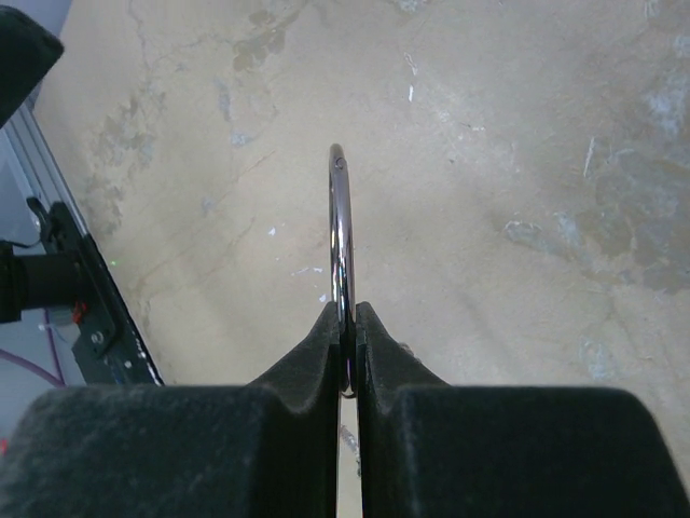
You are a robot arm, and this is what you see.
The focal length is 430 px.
Range to point column 666, row 28? Answer in m.
Answer: Roughly 0.201 m.
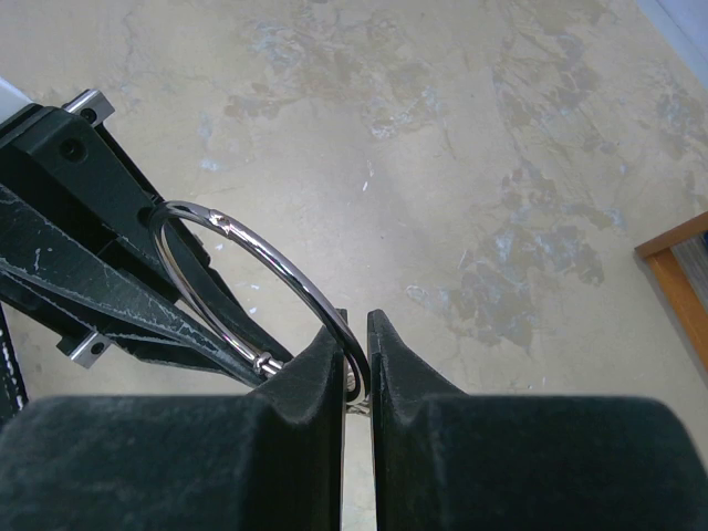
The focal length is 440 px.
Range to point column 287, row 314? Answer in m.
Answer: Roughly 0.398 m.
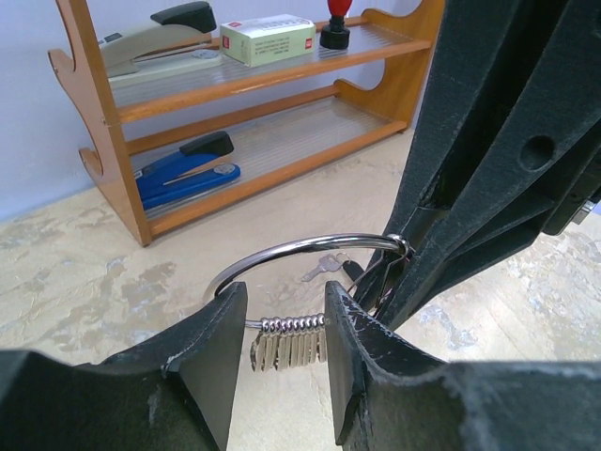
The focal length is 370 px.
Range to point column 81, row 121? Answer in m.
Answer: Roughly 0.463 m.
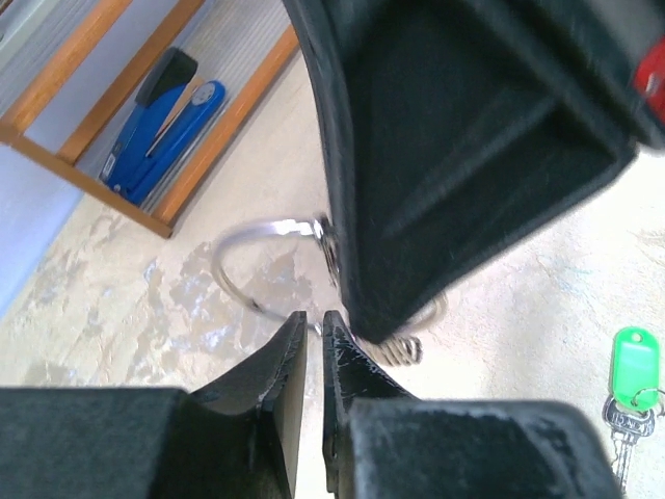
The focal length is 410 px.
Range to point column 120, row 268? Answer in m.
Answer: Roughly 0.386 m.
